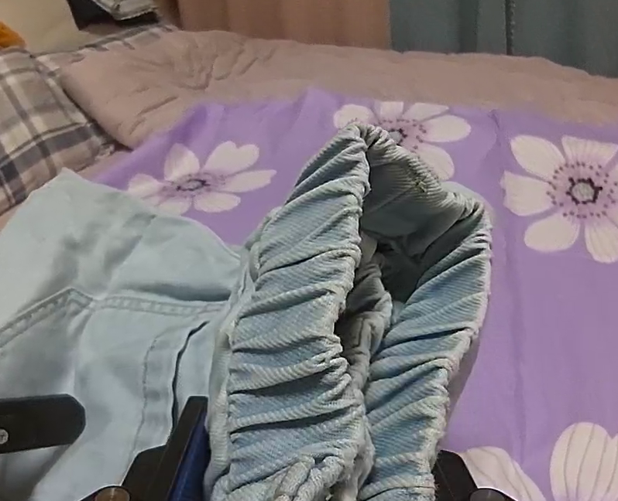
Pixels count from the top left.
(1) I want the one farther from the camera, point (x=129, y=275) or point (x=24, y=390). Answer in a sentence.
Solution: Point (x=129, y=275) is the farther one.
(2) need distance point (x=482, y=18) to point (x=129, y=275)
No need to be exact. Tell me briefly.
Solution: Straight line: 1364 millimetres.
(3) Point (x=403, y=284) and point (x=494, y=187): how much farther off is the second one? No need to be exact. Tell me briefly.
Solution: About 452 millimetres.
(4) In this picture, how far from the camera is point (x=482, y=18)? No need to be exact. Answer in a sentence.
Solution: I'd say 1215 millimetres.
